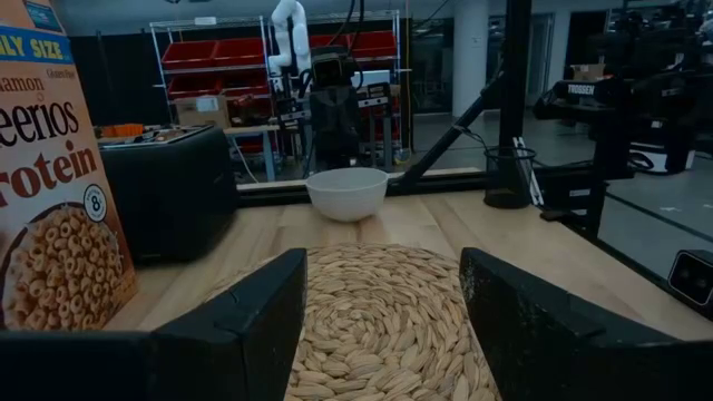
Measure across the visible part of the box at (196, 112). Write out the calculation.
True size ≈ 36.1 cm
Opposite edges: (177, 112), (226, 112)
Apparent size = 226 − 177 = 49 px
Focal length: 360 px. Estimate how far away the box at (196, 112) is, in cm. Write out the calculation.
Distance from the camera = focal length × true size / apparent size = 360 × 36.1 / 49 = 265.2 cm
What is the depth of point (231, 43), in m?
4.286
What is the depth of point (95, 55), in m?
3.969
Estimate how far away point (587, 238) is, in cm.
53.6
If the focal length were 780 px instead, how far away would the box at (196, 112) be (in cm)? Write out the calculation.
Distance from the camera = focal length × true size / apparent size = 780 × 36.1 / 49 = 574.7 cm
